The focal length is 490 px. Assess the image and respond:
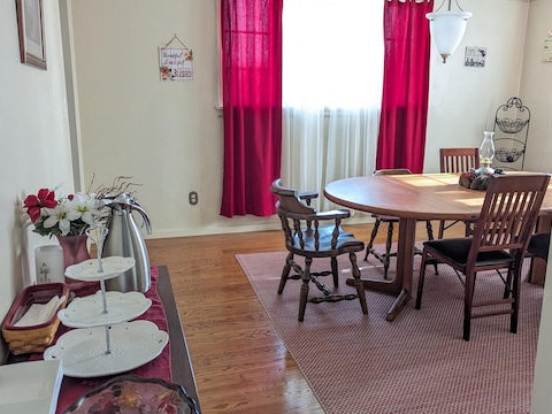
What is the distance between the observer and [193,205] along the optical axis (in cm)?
453

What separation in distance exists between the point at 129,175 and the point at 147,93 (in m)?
0.72

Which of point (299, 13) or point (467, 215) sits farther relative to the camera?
point (299, 13)

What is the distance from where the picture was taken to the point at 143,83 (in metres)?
4.18

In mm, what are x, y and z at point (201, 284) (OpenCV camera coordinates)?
(-511, 537, 3396)

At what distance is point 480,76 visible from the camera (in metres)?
5.08

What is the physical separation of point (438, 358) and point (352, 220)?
2.74 m

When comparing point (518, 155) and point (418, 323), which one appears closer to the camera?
point (418, 323)

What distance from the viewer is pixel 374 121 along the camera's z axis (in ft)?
15.6

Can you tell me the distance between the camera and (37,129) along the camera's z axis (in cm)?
183

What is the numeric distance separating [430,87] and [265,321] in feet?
10.8

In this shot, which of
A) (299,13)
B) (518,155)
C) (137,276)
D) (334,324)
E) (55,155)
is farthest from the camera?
(518,155)

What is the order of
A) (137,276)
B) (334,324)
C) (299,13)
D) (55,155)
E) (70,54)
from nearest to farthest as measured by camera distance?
1. (137,276)
2. (55,155)
3. (334,324)
4. (70,54)
5. (299,13)

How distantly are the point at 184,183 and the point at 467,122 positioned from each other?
9.99 feet

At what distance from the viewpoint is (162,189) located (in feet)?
14.5

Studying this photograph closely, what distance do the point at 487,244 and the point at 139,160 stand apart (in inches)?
117

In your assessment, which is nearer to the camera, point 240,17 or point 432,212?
point 432,212

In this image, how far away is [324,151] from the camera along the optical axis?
4729mm

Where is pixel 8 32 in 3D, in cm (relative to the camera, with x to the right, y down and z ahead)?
(-79, -52, 148)

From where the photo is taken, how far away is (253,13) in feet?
13.8

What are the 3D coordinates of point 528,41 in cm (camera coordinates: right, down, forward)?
(269, -176, 507)

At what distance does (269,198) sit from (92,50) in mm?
1949

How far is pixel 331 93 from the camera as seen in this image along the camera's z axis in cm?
459
